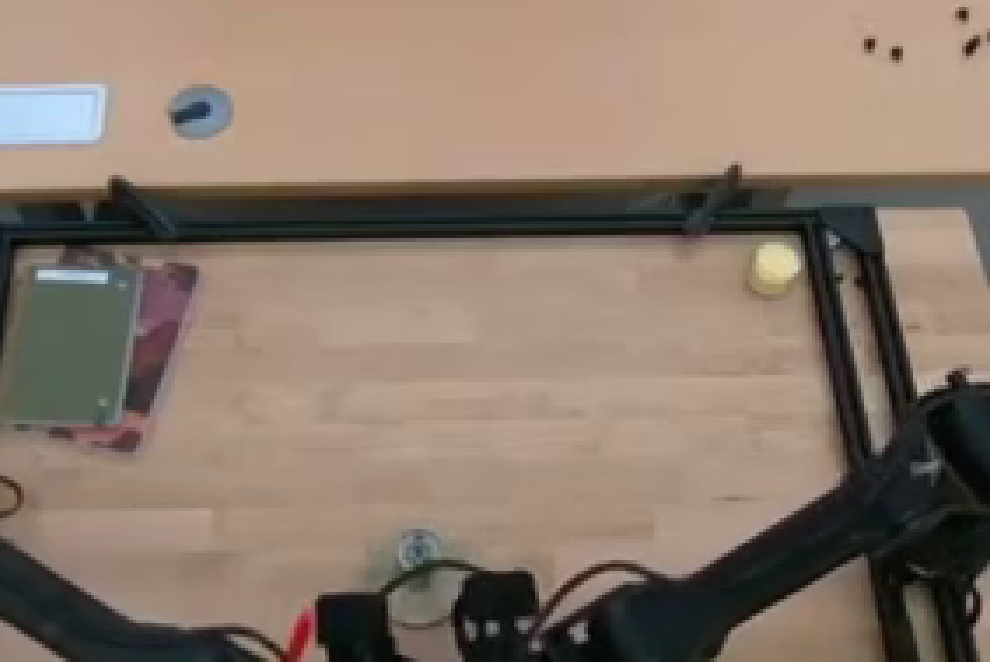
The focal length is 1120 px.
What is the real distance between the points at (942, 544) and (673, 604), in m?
0.313
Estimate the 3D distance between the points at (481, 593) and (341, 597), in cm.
12.0
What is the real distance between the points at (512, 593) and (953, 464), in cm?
33.7
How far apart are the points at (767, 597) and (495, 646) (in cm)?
25.4
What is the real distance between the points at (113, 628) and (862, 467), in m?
0.460
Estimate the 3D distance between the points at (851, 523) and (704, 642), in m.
0.116
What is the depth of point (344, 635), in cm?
80.8
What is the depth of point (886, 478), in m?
0.656
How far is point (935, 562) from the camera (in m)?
0.893
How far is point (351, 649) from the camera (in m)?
0.816
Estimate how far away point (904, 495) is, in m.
0.650
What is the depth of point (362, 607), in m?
0.802
